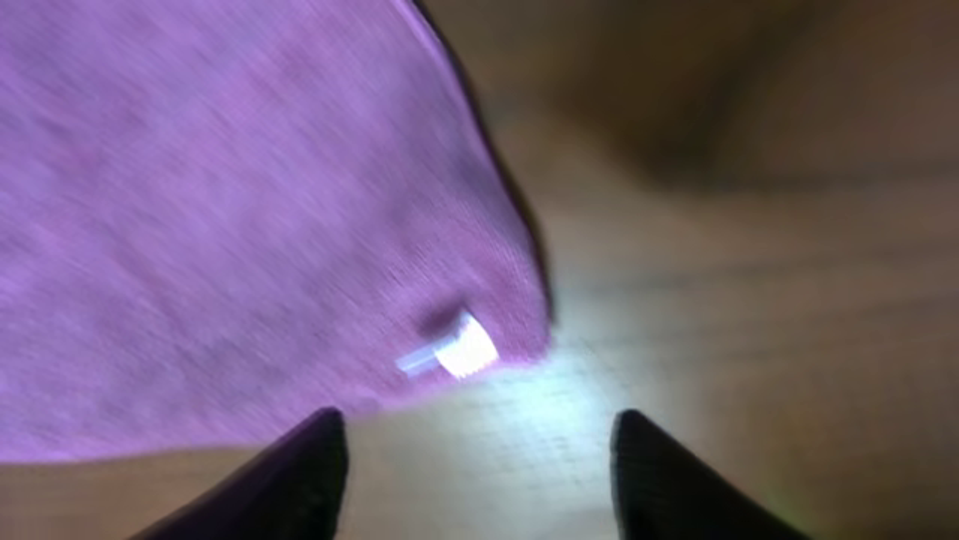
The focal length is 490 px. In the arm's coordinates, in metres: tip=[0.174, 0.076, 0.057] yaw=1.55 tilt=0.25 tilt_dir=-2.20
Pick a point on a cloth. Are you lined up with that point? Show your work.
Cloth: at (261, 222)
Going straight down, the gripper lands at: (520, 315)
Gap right in the image ≈ -0.094 m
Gap up in the image ≈ 0.026 m
Image right, in the arm's axes = (cos(yaw), sin(yaw)) = (cos(1.55), sin(1.55)) = (0.021, 1.000)
Image up, in the arm's axes = (-sin(yaw), cos(yaw)) = (-1.000, 0.021)
Move = gap right × image right + gap up × image up = -0.094 × (0.021, 1.000) + 0.026 × (-1.000, 0.021) = (-0.028, -0.093) m
Target = tip + move = (0.174, 0.076) + (-0.028, -0.093) = (0.146, -0.017) m
Length of the move = √((-0.028)² + (-0.093)²) = 0.097 m
Lined up (within 0.02 m)? 0.097 ≥ 0.02, so no
